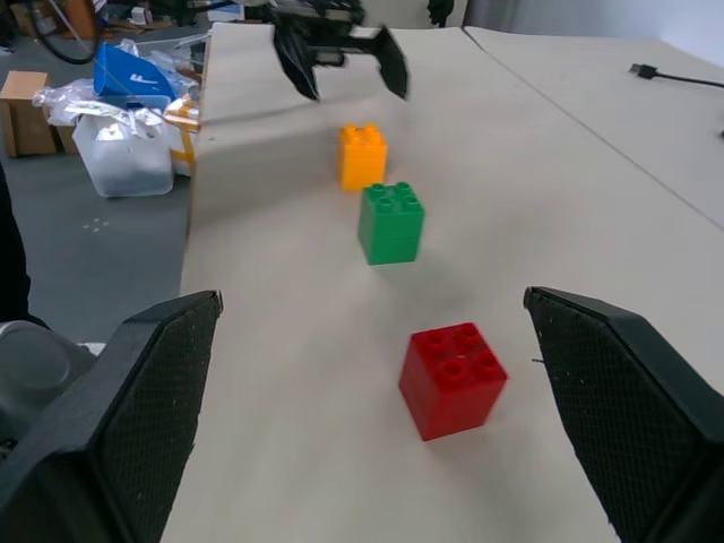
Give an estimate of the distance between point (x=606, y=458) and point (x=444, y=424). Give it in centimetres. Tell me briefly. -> The direct distance between point (x=606, y=458) and point (x=444, y=424) works out to 12.2 cm.
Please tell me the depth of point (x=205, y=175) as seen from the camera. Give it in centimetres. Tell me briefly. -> The camera is separated from point (x=205, y=175) by 34.3 cm.
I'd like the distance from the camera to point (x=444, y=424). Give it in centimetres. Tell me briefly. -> Looking through the camera, point (x=444, y=424) is about 19.0 cm away.
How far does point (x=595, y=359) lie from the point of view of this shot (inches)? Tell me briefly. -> Relative to the camera, point (x=595, y=359) sits at a depth of 3.0 in.
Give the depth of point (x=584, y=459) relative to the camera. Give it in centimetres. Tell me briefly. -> From the viewpoint of this photo, point (x=584, y=459) is 8.0 cm away.
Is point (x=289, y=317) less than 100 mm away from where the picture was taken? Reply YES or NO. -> NO
